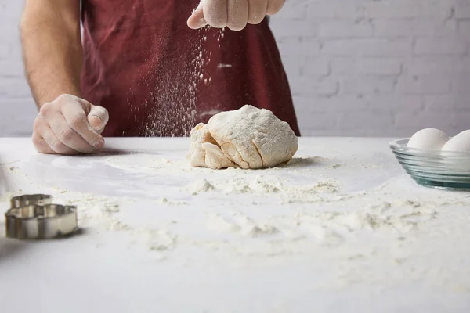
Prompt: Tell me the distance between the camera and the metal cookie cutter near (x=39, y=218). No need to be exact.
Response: 82 centimeters.

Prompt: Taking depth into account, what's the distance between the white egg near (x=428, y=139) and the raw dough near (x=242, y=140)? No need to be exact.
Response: 26 centimeters.

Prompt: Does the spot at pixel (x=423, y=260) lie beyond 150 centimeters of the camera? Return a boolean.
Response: False

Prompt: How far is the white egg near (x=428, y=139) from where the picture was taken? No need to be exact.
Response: 106 centimeters.

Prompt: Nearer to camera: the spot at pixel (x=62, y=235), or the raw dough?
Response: The spot at pixel (x=62, y=235).

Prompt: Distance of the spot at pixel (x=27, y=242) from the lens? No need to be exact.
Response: 81 centimeters.

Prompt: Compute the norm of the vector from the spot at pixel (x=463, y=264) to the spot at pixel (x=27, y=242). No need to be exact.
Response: 42 centimeters.

